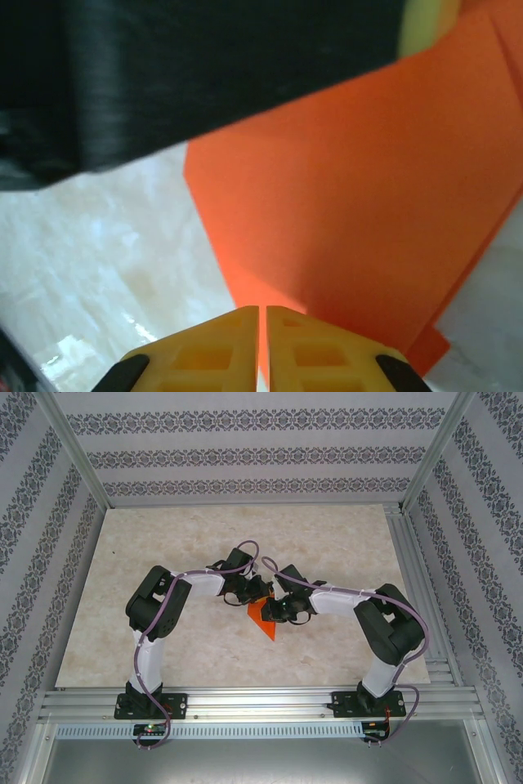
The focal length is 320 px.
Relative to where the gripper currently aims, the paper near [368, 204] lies 2.8 centimetres to the right and 3.5 centimetres up.
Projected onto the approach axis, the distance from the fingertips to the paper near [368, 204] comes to 0.7 centimetres.
